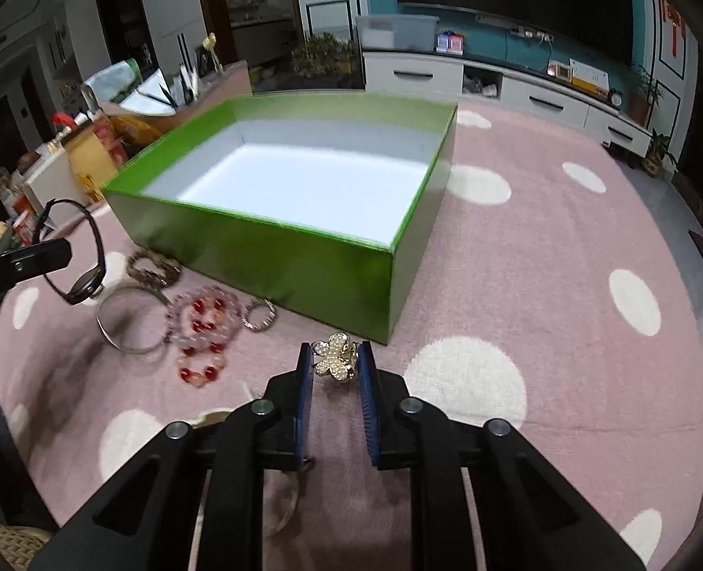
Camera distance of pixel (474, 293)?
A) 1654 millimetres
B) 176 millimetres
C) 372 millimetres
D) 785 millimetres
B

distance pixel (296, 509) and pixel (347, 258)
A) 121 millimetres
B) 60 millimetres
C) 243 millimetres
A

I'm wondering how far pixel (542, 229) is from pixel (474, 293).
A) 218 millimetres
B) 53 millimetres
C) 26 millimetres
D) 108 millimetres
D

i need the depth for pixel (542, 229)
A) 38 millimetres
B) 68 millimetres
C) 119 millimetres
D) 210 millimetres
D

